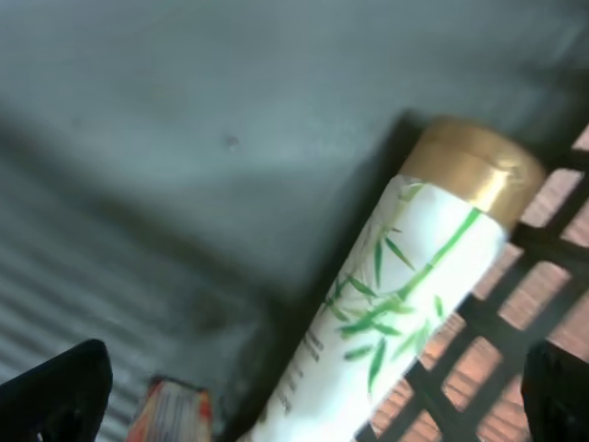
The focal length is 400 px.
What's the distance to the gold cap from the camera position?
about 0.138 m
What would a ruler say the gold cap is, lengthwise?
about 0.044 m
